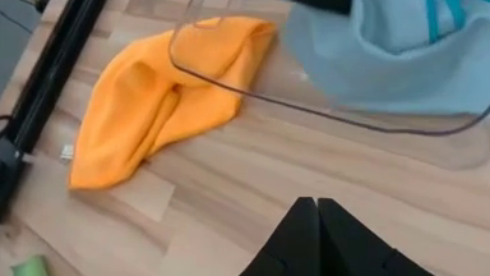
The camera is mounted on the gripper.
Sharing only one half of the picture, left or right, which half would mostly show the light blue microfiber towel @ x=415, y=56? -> right
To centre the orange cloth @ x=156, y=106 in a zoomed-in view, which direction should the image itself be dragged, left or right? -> right
